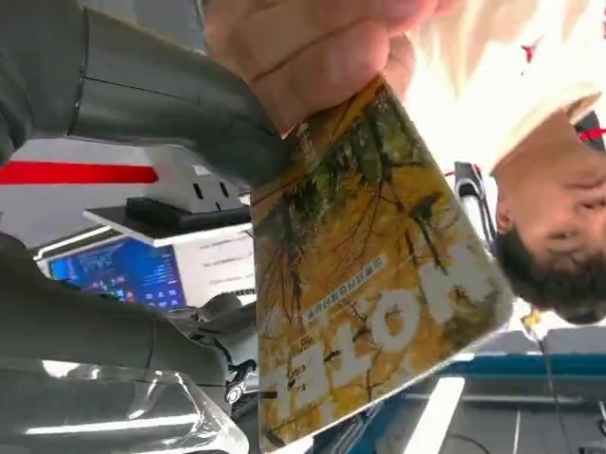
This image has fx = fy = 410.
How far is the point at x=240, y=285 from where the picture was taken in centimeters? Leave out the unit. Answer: 540.6
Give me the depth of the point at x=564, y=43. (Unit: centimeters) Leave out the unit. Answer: 63.5
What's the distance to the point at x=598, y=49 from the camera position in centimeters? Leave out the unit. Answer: 67.2
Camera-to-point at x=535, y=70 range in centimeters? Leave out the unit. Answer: 63.7
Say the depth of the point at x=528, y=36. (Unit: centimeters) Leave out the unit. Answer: 60.5
